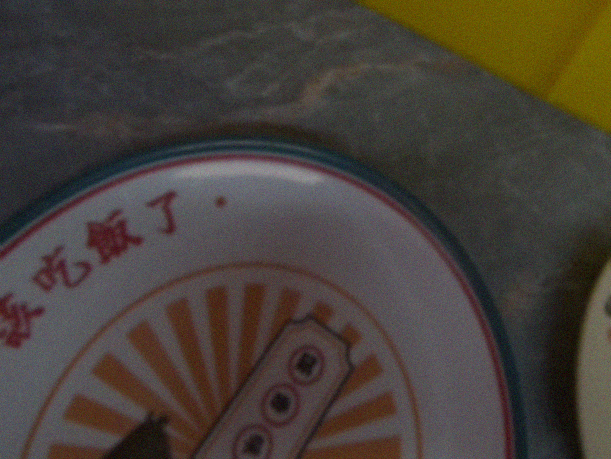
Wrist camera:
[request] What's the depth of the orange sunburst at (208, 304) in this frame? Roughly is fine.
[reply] 21 cm.
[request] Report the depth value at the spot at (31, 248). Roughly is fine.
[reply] 21 cm.
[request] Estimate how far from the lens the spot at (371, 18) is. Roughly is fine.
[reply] 25 cm.
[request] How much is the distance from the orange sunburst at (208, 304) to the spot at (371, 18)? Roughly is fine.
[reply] 13 cm.
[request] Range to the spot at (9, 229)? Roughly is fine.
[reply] 21 cm.
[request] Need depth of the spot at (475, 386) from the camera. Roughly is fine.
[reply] 19 cm.
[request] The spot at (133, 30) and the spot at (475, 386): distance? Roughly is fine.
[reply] 18 cm.
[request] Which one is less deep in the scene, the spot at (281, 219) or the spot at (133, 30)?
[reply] The spot at (281, 219).
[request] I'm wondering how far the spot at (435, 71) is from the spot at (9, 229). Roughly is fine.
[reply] 16 cm.
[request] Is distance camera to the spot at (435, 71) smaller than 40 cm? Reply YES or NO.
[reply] YES.
